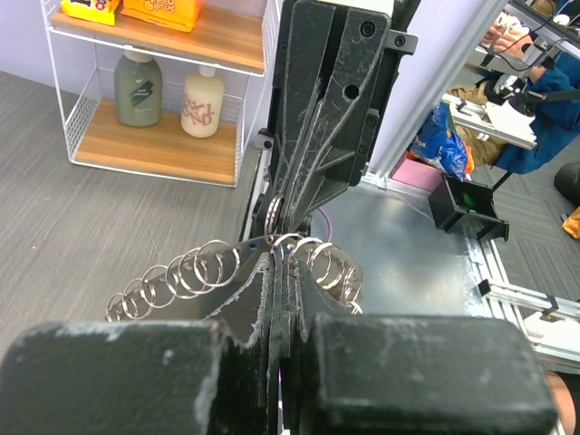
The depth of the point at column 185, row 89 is 67.8 centimeters.
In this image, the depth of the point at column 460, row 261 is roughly 77.6 centimeters.
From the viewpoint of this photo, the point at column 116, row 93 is 66.5 centimeters away.
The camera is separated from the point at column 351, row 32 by 17.9 centimeters.
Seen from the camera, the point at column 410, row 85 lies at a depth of 71.7 centimeters.
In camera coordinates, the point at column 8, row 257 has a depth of 49.7 centimeters.
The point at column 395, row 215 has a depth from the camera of 81.0 centimeters.
